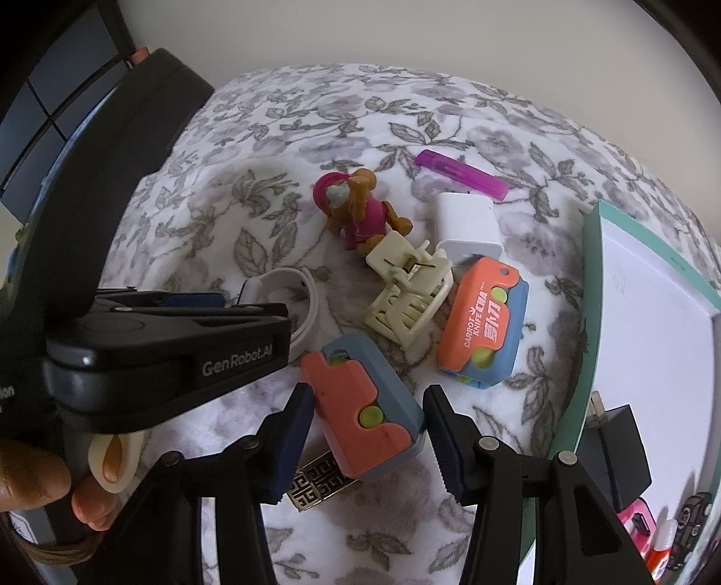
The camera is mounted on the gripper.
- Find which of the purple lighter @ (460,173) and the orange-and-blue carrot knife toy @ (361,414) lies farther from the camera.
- the purple lighter
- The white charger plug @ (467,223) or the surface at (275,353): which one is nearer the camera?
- the surface at (275,353)
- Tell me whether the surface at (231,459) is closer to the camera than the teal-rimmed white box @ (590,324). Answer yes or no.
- yes
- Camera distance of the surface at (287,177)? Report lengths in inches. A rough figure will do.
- about 9 in
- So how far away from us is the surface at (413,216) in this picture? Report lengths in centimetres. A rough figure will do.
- about 19 cm
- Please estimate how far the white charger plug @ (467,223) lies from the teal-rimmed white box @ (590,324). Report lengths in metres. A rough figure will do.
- about 0.10 m
